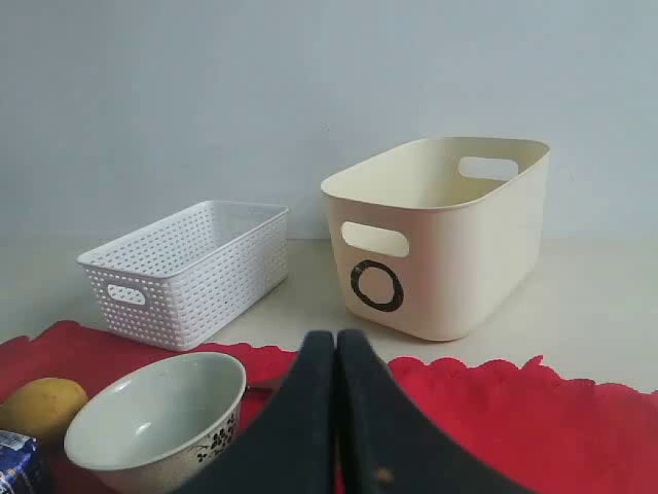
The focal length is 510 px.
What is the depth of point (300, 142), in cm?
71.5
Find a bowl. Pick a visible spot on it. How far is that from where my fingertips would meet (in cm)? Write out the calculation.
Where the fingertips would meet: at (333, 369), depth: about 12.0 cm
Bowl: at (155, 416), depth: about 41.1 cm
Forward = object depth - fingertip depth = 41.1 - 12.0 = 29.1 cm
Right of the fingertips: about -14.0 cm
Down from the fingertips: about 11.8 cm
Straight-line distance = sqrt(forward^2 + right^2 + down^2) = sqrt(29.1^2 + (-14.0)^2 + 11.8^2) = 34.4 cm
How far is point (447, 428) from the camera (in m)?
0.377
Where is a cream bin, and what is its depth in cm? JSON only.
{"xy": [442, 236], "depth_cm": 42.1}
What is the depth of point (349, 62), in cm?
65.4
